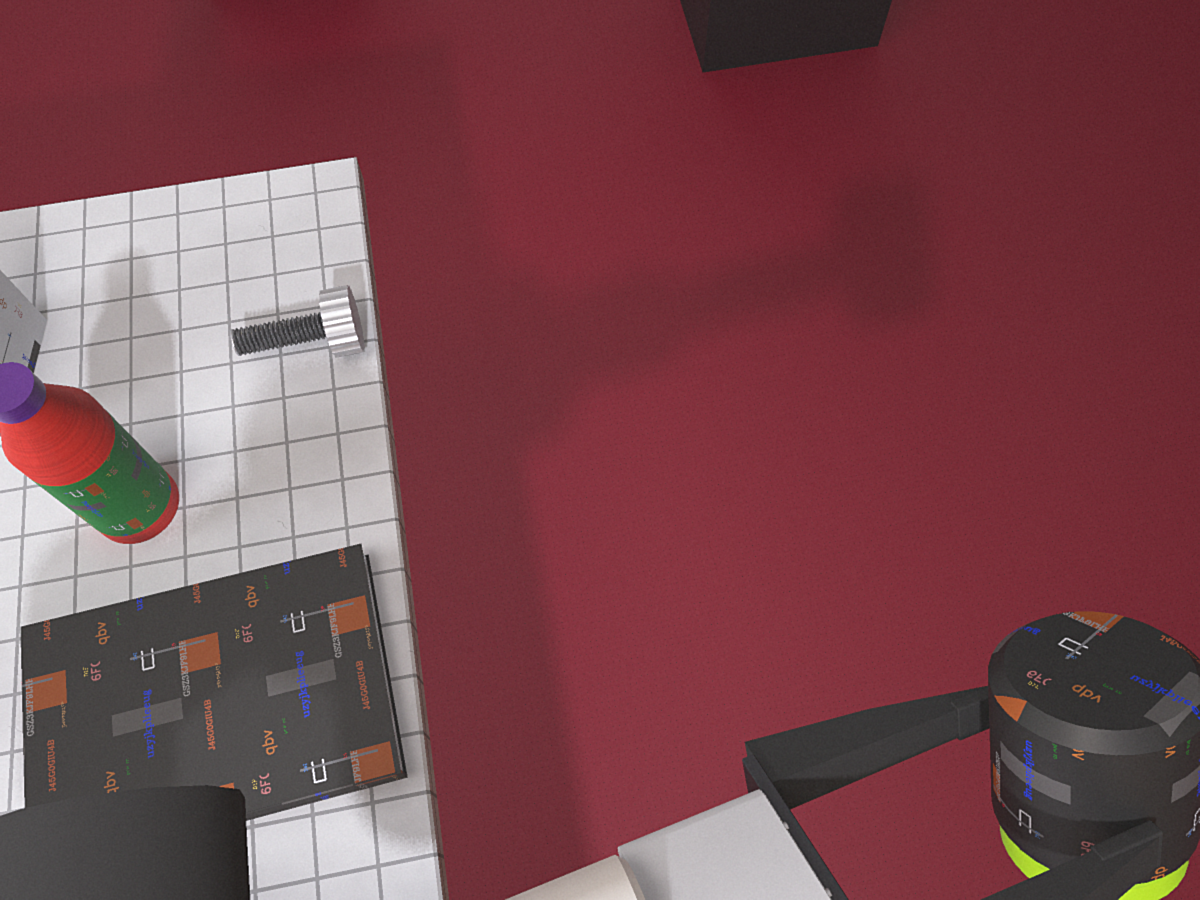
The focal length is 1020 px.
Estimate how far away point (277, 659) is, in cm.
61.7
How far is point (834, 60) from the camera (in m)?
1.84
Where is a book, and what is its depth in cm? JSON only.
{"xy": [217, 690], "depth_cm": 61.0}
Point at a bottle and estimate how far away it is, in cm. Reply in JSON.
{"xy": [83, 457], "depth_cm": 57.2}
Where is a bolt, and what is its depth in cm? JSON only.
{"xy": [291, 332], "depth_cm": 70.6}
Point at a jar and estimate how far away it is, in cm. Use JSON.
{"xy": [1094, 741], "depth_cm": 36.7}
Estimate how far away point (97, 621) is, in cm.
62.8
